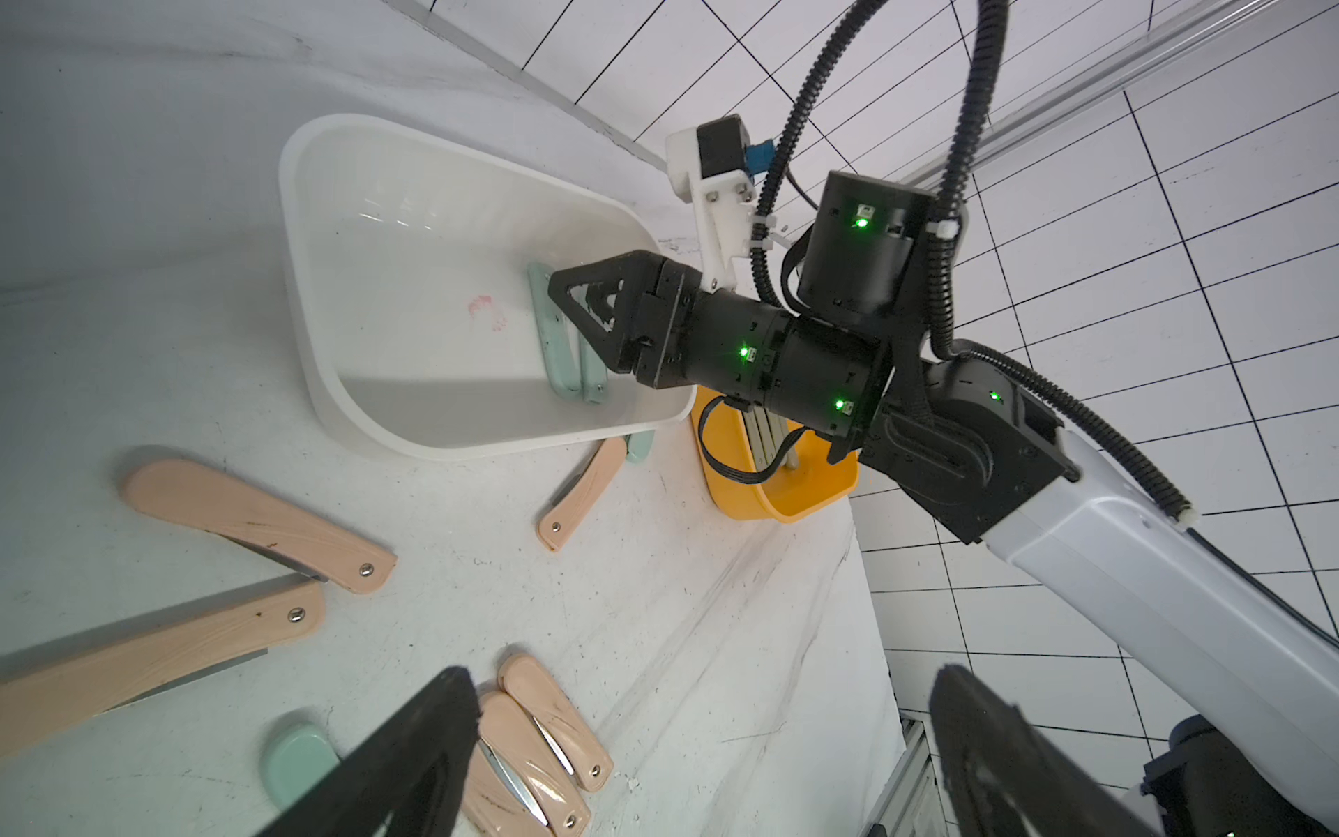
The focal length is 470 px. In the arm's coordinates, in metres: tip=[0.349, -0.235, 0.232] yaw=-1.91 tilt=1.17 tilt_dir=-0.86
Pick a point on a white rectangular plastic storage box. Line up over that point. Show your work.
White rectangular plastic storage box: at (420, 222)
Going straight down, the gripper lands at: (345, 675)
Gap right in the image: about -0.029 m, ignoring height (the point only appears right of the landing spot because of the viewpoint)
Gap up in the image: about 0.236 m
Image right, in the arm's axes = (cos(yaw), sin(yaw)) = (cos(-1.91), sin(-1.91)) = (-0.333, -0.943)
Image up, in the arm's axes = (-sin(yaw), cos(yaw)) = (0.943, -0.333)
Move = gap right * image right + gap up * image up = -0.029 * (-0.333, -0.943) + 0.236 * (0.943, -0.333) = (0.232, -0.051) m
Goal = tip + move = (0.349, -0.235) + (0.232, -0.051) = (0.581, -0.286) m
Distance to move = sqrt(0.232^2 + (-0.051)^2) = 0.238 m
Lined up to begin with (within 0.02 m)? 0.238 >= 0.02, so no
